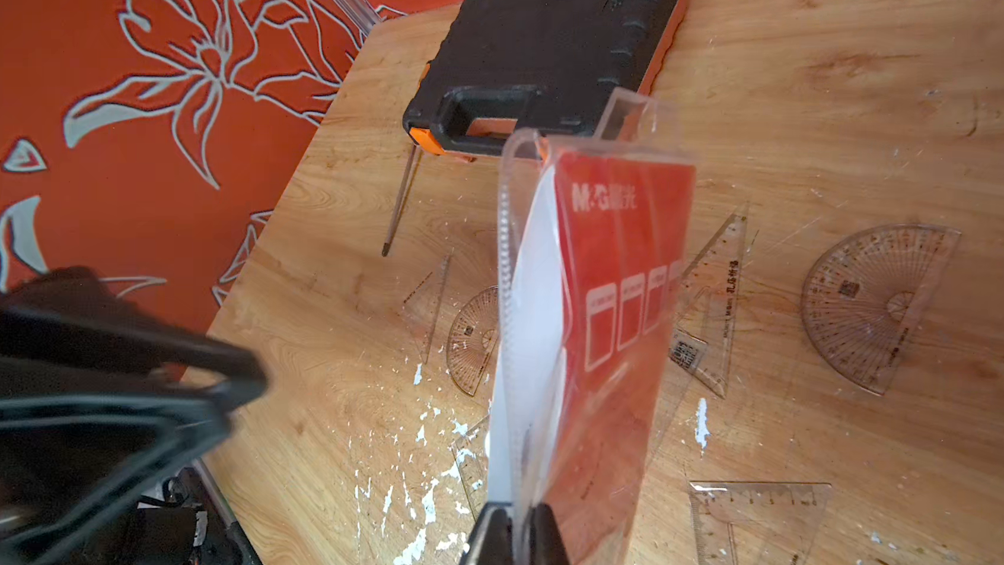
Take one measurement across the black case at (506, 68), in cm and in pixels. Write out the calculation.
Physical size ≈ 26.9 cm
Edge pixels: (417, 90), (666, 30)
Apparent size = √((666 − 417)² + (90 − 30)²) = 256 px
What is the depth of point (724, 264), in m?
0.282
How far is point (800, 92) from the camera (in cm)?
29.8
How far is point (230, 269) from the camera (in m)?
0.698
